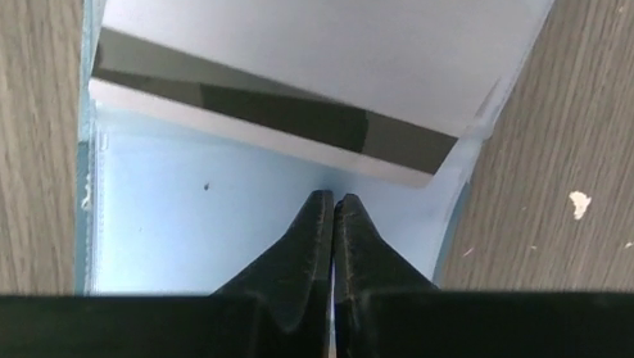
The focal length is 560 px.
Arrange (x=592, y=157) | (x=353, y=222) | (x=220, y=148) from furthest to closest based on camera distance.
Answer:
(x=592, y=157)
(x=220, y=148)
(x=353, y=222)

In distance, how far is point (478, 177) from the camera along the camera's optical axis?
16.0 cm

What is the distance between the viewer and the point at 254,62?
0.119 metres

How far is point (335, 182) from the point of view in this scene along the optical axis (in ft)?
0.474

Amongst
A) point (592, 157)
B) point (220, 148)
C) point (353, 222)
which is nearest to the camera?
point (353, 222)

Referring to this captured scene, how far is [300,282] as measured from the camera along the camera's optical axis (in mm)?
86

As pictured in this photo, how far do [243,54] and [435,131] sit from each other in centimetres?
5.0

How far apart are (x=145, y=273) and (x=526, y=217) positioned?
11.3 centimetres

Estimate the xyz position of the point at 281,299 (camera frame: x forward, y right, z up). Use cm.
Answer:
(7.9, -0.5, -1.7)

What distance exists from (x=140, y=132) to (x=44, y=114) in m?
0.025

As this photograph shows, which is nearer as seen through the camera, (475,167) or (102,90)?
(102,90)

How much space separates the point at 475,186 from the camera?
0.162 m

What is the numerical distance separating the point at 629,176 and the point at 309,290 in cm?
13.0

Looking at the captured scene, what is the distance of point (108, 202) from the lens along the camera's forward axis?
0.146 metres

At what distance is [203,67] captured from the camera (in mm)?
119

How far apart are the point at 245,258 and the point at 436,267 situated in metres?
0.060

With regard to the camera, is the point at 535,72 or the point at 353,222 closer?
the point at 353,222

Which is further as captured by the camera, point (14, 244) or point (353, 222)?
point (14, 244)

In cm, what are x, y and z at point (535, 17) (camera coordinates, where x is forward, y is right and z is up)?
(11.8, 4.8, 3.6)

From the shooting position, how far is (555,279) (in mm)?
182

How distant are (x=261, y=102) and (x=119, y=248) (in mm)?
60

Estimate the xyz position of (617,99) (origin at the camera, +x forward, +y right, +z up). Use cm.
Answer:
(15.4, 8.7, 2.3)

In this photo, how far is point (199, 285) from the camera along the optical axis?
0.158 m
